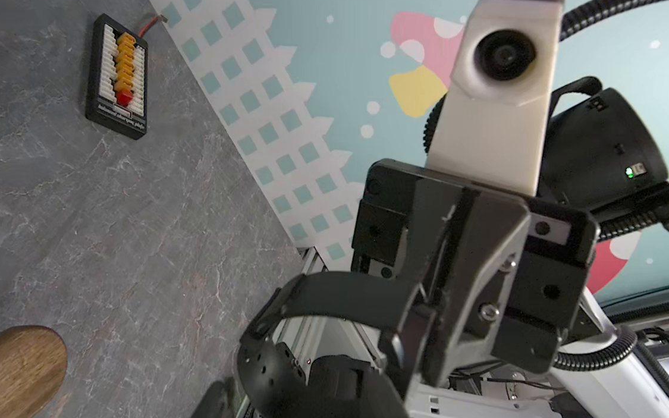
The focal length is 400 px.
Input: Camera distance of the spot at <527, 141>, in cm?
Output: 17.9 cm.
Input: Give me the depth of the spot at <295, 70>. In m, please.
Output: 0.622 m.
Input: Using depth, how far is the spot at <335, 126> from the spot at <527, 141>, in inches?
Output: 19.2 in.
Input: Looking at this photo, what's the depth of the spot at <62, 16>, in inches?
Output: 16.6 in.
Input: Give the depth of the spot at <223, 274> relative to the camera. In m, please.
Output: 0.526 m.
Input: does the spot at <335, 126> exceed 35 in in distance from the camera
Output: No.
